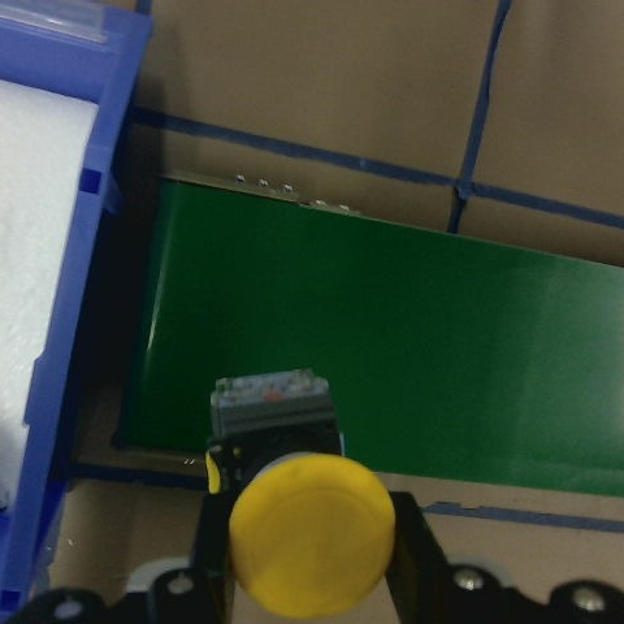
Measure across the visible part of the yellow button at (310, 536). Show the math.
Physical span ≈ 3.6 cm
Edges: (230, 536), (393, 536)
Apparent span = 393 − 230 = 163 px
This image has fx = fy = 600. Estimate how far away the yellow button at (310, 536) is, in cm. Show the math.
Depth = focal length × physical span ÷ apparent span = 600 × 3.6 ÷ 163 = 13.3 cm
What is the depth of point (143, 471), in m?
0.38
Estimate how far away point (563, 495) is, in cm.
44.6
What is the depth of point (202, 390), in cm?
31.0
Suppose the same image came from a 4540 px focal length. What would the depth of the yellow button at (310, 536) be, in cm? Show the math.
Depth = focal length × physical span ÷ apparent span = 4540 × 3.6 ÷ 163 = 100.3 cm
